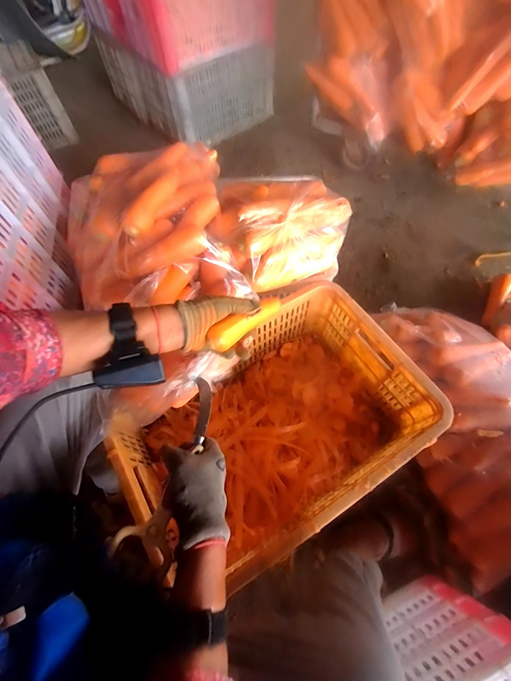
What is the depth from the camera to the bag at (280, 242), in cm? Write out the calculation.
Edge pixels: (208, 228), (347, 228)
True span across the line of sight ≈ 28.1 cm
Span in pixels = 347 − 208 = 139 px
Focal length ≈ 300 px
Distance from the camera = focal length × true span ÷ span in pixels = 300 × 28.1 ÷ 139 = 60.6 cm
